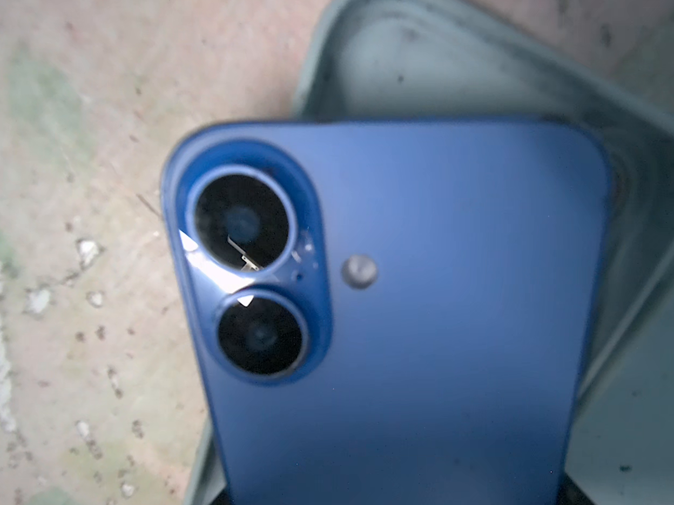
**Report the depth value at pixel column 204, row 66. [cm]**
7.3 centimetres

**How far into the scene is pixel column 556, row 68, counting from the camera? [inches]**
2.5 inches

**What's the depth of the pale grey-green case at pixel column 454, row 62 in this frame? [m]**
0.068 metres

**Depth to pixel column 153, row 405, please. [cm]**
9.4 centimetres

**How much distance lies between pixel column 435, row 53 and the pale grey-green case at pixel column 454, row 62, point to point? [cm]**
0.4 centimetres

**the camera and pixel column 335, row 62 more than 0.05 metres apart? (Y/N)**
Y

